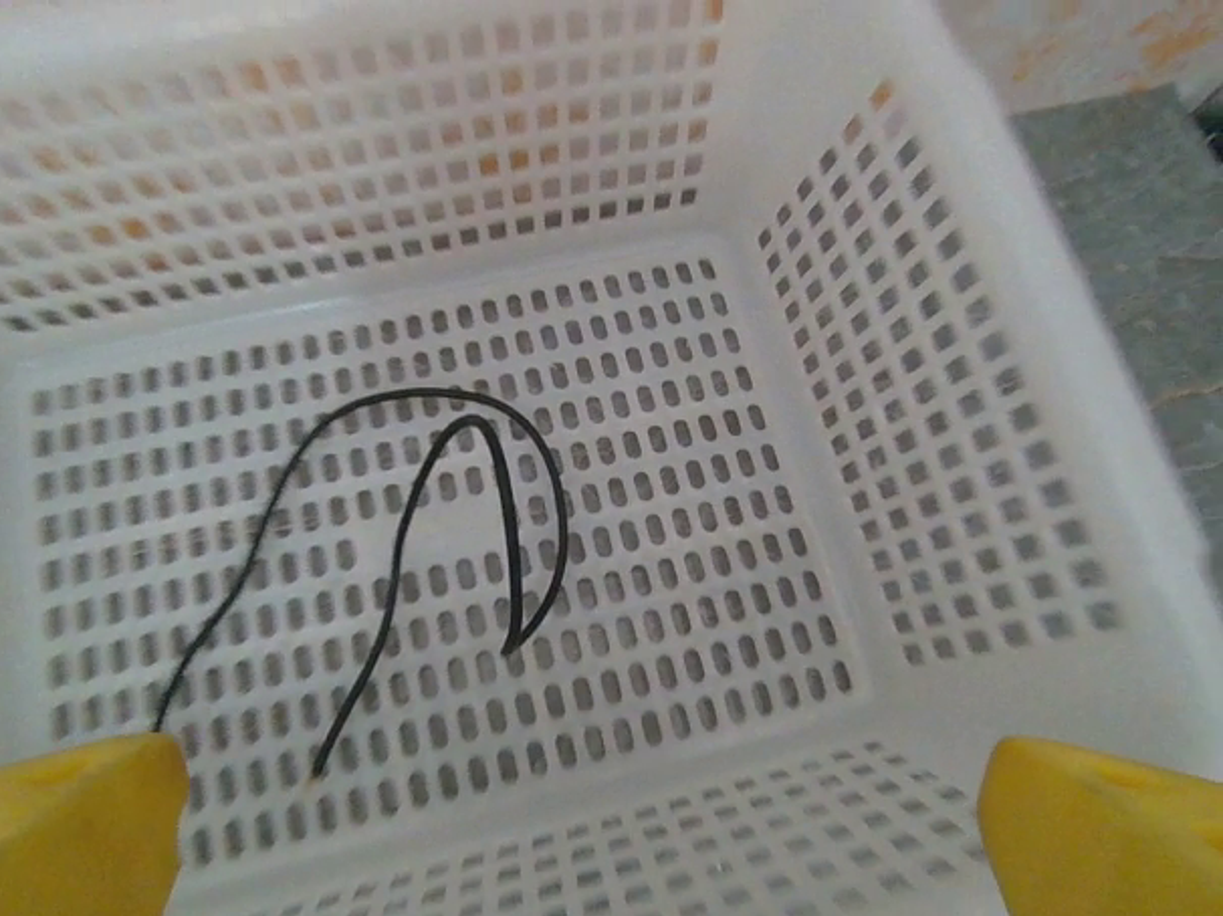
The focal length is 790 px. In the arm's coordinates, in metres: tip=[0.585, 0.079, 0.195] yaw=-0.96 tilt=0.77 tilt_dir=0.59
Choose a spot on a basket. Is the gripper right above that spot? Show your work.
Basket: at (741, 241)
Going straight down, the gripper lands at: (575, 751)
Gap right in the picture ≈ 0.062 m
Gap up in the picture ≈ 0.183 m
Picture right, in the arm's axes = (cos(yaw), sin(yaw)) = (cos(-0.96), sin(-0.96)) = (0.574, -0.819)
Picture up, in the arm's axes = (-sin(yaw), cos(yaw)) = (0.819, 0.574)
Move = gap right × picture right + gap up × picture up = 0.062 × (0.574, -0.819) + 0.183 × (0.819, 0.574) = (0.185, 0.054) m
New position = tip + move = (0.585, 0.079) + (0.185, 0.054) = (0.770, 0.133) m
Length of the move = √(0.185² + 0.054²) = 0.193 m
Lined up (within 0.02 m)? 0.193 ≥ 0.02, so no
